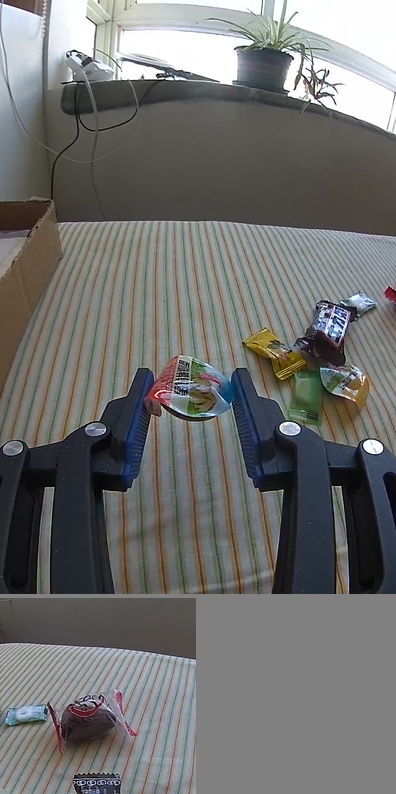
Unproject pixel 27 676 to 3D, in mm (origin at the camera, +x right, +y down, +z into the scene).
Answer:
(-94, -29, 298)

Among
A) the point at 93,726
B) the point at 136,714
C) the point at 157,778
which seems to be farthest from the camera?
the point at 136,714

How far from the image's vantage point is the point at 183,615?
555mm

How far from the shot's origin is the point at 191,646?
1.958 feet

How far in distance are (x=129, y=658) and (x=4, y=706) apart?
0.174 m

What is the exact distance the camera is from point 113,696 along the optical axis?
0.227 metres

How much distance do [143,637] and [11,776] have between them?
548 millimetres

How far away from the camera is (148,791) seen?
16.1 centimetres

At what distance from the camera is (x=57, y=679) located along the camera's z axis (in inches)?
11.26

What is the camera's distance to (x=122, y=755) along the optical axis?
190 mm

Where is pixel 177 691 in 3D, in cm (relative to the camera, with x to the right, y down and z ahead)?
(9.1, -0.7, 25.1)

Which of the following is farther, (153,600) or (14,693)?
(153,600)

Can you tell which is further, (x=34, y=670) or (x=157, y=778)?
(x=34, y=670)

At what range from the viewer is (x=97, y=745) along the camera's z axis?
20.1cm

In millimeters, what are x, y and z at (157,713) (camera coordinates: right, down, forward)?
(61, 16, 230)

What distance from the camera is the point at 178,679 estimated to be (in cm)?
26.9

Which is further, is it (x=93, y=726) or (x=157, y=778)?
(x=93, y=726)

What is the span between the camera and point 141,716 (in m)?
0.227

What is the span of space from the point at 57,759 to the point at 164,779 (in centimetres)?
9.3

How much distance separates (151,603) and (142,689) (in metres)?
0.404

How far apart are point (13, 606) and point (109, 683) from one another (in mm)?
578

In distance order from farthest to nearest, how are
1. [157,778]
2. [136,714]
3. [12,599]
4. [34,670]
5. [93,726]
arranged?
1. [12,599]
2. [34,670]
3. [136,714]
4. [93,726]
5. [157,778]

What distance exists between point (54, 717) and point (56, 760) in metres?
0.038
